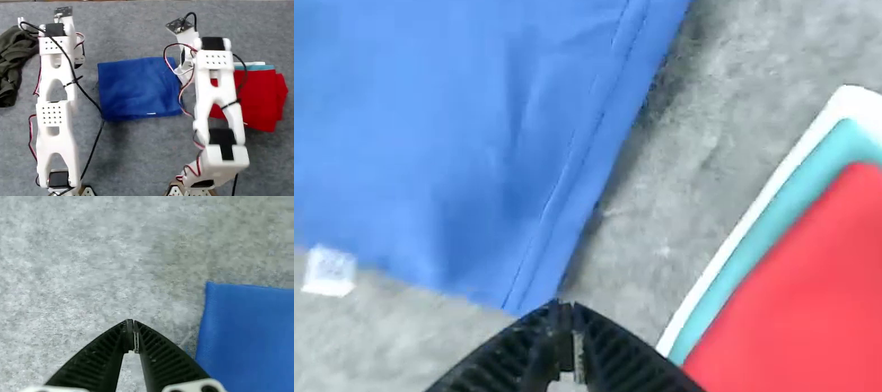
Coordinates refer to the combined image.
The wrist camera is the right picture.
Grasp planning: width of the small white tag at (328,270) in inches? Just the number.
0.8

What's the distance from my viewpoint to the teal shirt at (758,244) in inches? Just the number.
7.0

